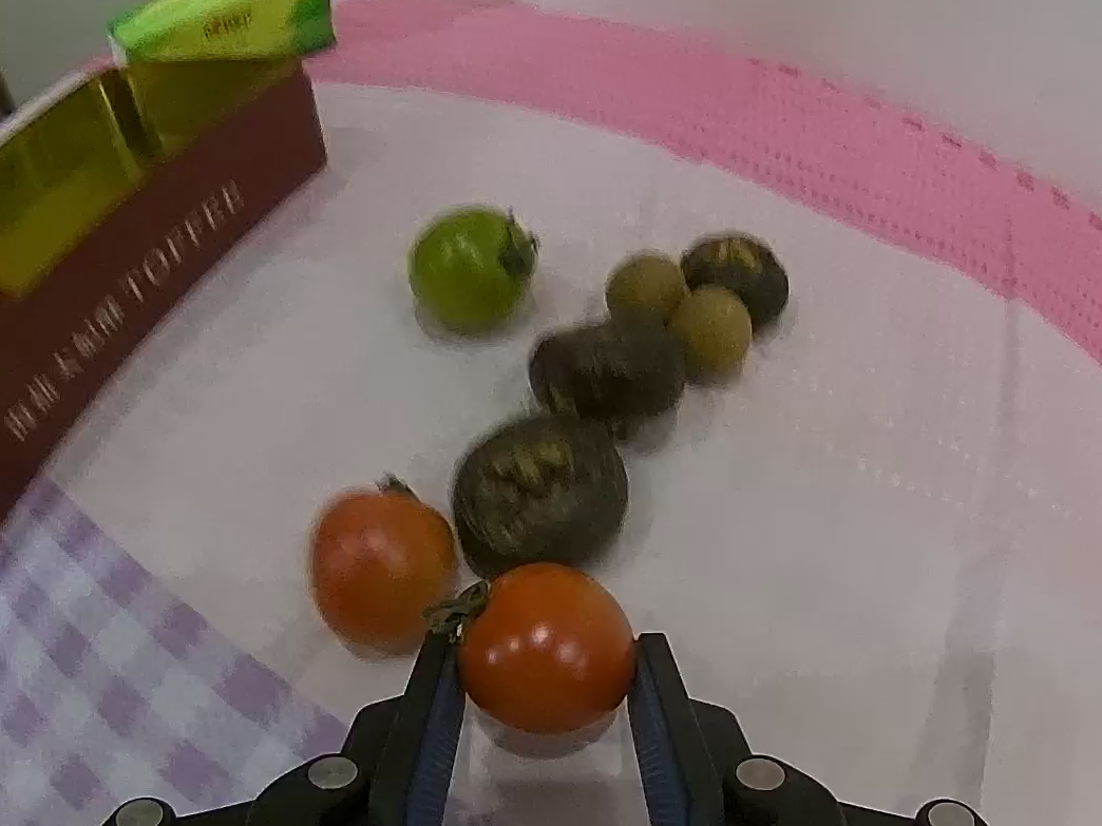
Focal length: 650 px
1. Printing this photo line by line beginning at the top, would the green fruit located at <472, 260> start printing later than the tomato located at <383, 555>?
No
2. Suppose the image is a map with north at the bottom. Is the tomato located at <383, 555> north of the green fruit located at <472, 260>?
Yes
